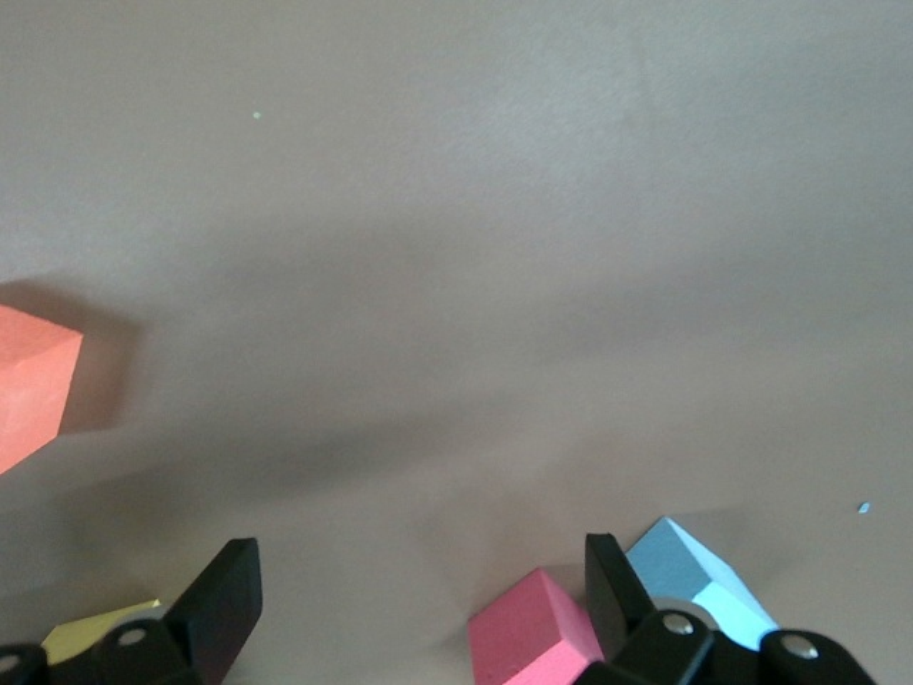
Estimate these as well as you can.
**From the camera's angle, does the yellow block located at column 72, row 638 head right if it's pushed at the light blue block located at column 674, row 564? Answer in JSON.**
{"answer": "yes"}

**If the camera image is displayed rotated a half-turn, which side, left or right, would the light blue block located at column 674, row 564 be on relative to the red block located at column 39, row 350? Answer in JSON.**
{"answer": "left"}

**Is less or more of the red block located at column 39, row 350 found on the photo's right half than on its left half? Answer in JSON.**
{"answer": "less"}

